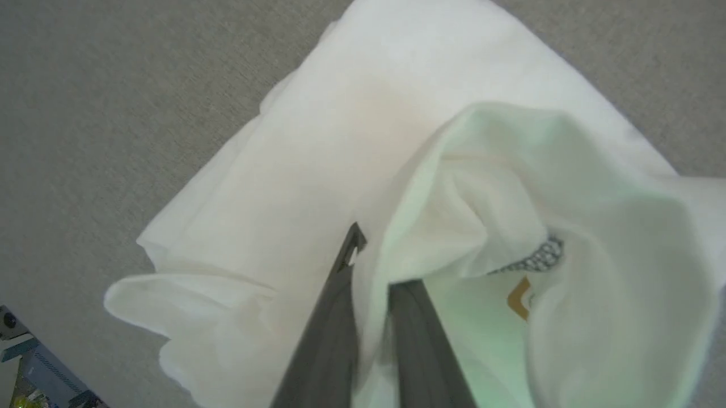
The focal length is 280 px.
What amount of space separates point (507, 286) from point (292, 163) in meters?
0.12

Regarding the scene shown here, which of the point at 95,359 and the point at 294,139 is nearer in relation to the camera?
the point at 294,139

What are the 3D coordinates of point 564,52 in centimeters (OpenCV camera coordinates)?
(8.2, -6.2, 11.1)

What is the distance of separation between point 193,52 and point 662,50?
0.20 m

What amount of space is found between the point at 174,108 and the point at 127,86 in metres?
0.02

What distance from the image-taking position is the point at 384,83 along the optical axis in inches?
4.98

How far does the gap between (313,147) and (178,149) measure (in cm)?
6.5

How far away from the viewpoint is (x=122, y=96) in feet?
0.40

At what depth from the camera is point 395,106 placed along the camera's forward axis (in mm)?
129

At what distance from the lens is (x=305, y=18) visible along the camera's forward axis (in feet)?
0.37

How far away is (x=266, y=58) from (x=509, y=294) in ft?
0.48

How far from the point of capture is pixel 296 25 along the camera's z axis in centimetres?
11.4

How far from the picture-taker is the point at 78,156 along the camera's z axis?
135 millimetres

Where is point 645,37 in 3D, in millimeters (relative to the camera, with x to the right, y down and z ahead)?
(121, -71, 113)

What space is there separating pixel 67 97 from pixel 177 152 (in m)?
0.05

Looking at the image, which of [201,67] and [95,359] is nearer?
[201,67]

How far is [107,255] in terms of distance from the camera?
155 mm

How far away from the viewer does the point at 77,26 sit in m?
0.12

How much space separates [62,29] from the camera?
117 mm

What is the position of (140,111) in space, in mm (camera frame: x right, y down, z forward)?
(-103, -42, 125)
